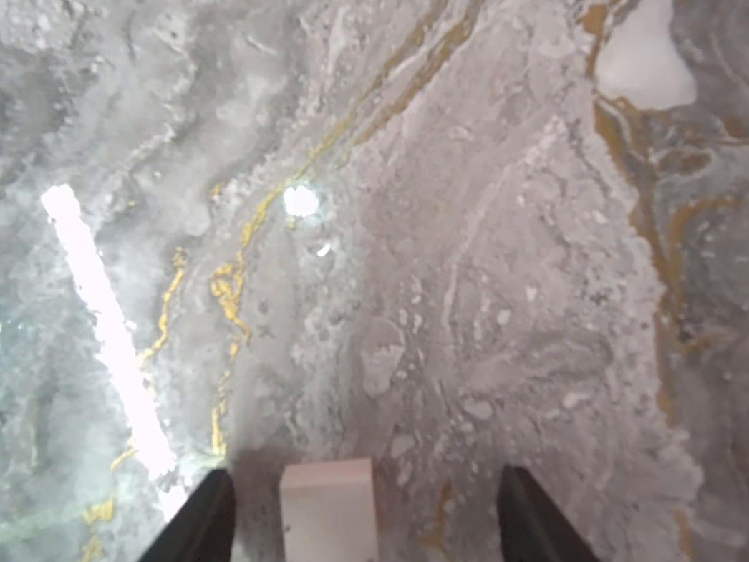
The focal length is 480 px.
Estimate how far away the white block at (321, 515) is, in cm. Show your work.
Real span ≈ 1.8 cm
Endpoints: (282, 519), (375, 511)
Span in the image = √((375 - 282)² + (519 - 511)²) = 93 px
Depth = focal length × real span / span in the image = 480 × 1.8 / 93 = 9.3 cm
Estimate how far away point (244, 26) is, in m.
0.091
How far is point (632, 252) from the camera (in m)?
0.093
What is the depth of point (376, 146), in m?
0.093
